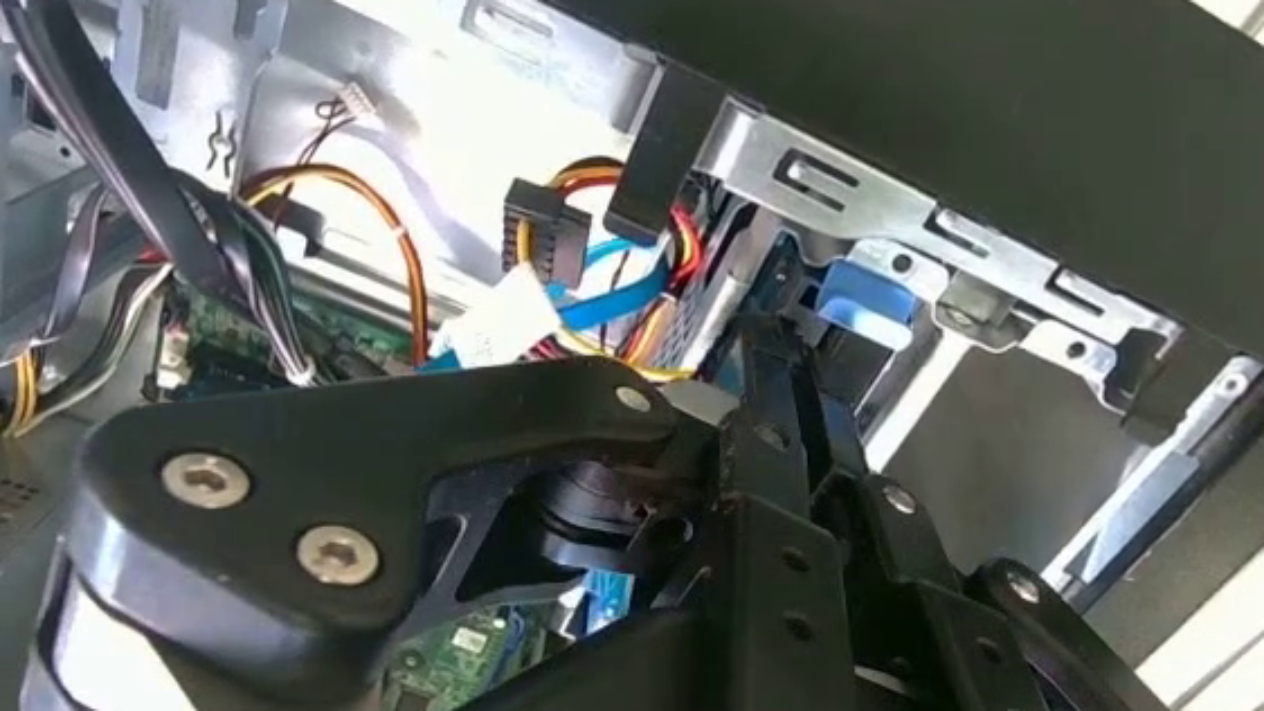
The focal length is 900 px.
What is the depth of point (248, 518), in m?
0.069
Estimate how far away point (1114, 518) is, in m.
0.164
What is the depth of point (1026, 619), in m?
0.112
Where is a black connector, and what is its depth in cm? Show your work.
Position in the image: (556, 226)
Edges: (536, 271), (554, 189)
Apparent span = sqrt((554 - 536)^2 + (271 - 189)^2) = 84 px
Physical span: about 1.5 cm
Depth = focal length * physical span / apparent span = 900 * 1.5 / 84 = 16.1 cm
